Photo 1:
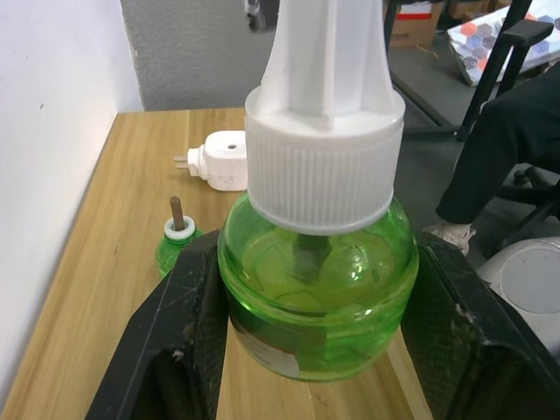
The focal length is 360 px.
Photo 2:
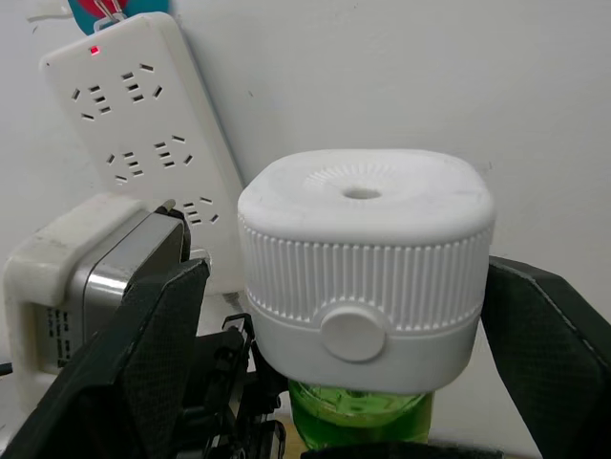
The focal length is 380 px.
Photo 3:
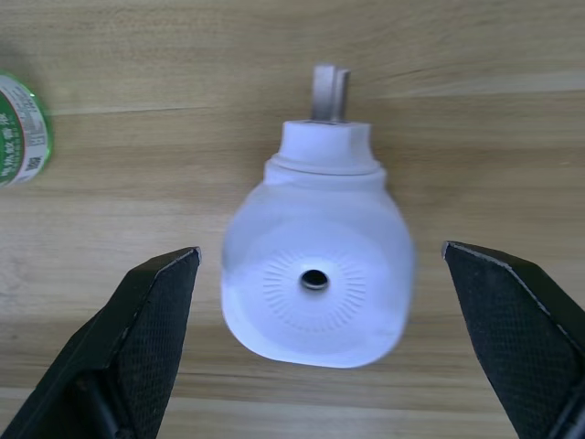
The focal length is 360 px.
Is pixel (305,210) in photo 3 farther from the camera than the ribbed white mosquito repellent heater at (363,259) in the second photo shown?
Yes
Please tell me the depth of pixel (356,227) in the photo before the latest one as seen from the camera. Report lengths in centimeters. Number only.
6.7
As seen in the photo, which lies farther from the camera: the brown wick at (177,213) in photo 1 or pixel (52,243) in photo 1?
pixel (52,243) in photo 1
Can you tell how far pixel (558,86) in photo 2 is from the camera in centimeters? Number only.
18.1
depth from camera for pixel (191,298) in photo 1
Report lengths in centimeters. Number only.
6.3
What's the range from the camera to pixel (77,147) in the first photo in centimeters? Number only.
35.5
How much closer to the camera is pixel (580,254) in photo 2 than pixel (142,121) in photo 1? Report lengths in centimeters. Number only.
26.0
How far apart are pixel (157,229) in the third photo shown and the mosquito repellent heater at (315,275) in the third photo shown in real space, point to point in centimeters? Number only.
7.7
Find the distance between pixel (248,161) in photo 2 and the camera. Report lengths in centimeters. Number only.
25.0
